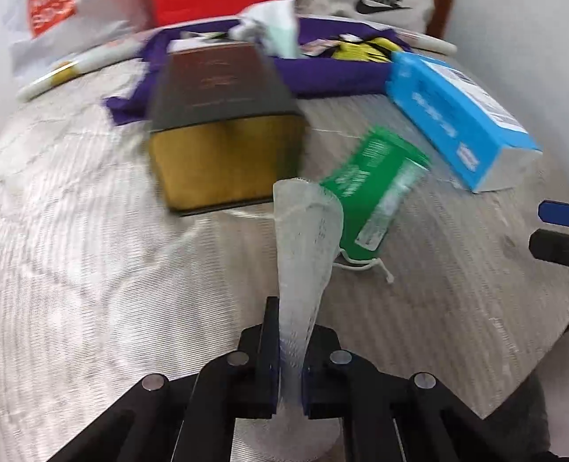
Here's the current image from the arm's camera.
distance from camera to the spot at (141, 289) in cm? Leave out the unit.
13.0
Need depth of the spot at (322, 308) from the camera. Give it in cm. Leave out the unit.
13.4
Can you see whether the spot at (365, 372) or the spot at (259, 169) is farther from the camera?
spot at (259, 169)
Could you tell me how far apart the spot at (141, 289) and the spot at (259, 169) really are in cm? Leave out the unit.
9.2
